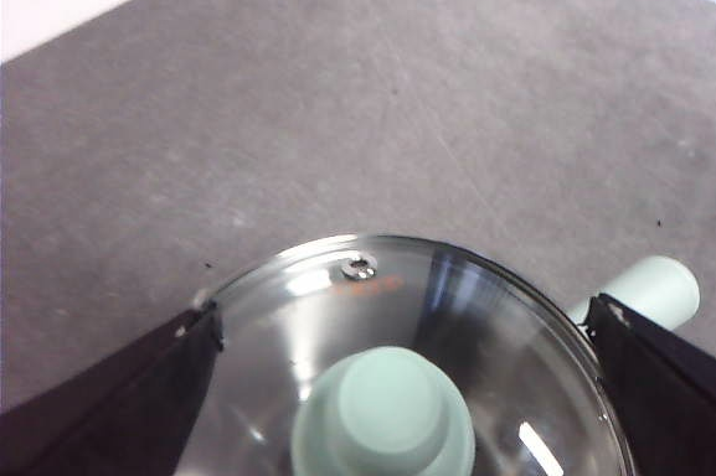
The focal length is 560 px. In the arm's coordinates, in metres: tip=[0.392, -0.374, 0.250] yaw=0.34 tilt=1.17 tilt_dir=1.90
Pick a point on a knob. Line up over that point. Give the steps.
Knob: at (382, 417)
Where the gripper would land: (408, 374)
Offset right in the image: about -0.006 m
Offset up in the image: about -0.011 m
Image right, in the arm's axes = (cos(yaw), sin(yaw)) = (cos(0.34), sin(0.34)) = (0.943, 0.333)
Image up, in the arm's axes = (-sin(yaw), cos(yaw)) = (-0.333, 0.943)
Move = offset right * image right + offset up * image up = -0.006 * (0.943, 0.333) + (-0.011) * (-0.333, 0.943) = (-0.002, -0.012) m
Target = tip + move = (0.392, -0.374) + (-0.002, -0.012) = (0.390, -0.386) m
Distance to move = sqrt((-0.002)^2 + (-0.012)^2) = 0.012 m
Lined up to begin with (within 0.02 m)? 0.012 < 0.02, so yes
